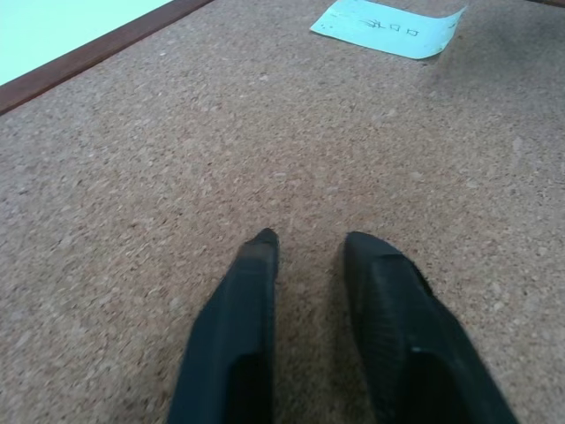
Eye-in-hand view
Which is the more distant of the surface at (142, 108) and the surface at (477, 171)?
The surface at (142, 108) is the more distant one.
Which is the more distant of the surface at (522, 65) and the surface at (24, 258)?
The surface at (522, 65) is the more distant one.
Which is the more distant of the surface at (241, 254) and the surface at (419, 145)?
The surface at (419, 145) is the more distant one.
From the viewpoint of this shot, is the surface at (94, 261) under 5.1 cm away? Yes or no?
No
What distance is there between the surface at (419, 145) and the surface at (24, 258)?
Just about 14.2 cm.
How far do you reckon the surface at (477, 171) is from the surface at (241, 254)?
Around 9.3 cm.
